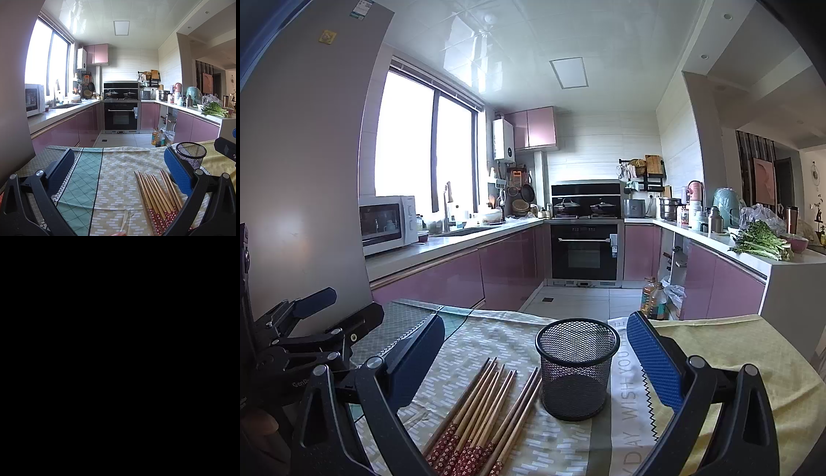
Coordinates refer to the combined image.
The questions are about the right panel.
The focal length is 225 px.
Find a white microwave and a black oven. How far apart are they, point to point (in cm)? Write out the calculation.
White microwave: at (386, 224), depth ≈ 87.8 cm
Black oven: at (584, 253), depth ≈ 252.0 cm
Gap across the image ≈ 127.1 cm
Depth gap = 252.0 - 87.8 = 164.2 cm
Total distance = sqrt(gap across the image^2 + depth gap^2) = sqrt(127.1^2 + 164.2^2) = 207.6 cm
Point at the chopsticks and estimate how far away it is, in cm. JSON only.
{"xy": [482, 414], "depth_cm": 22.3}
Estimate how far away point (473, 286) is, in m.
1.259
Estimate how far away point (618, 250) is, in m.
2.380
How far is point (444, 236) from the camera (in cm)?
151.1
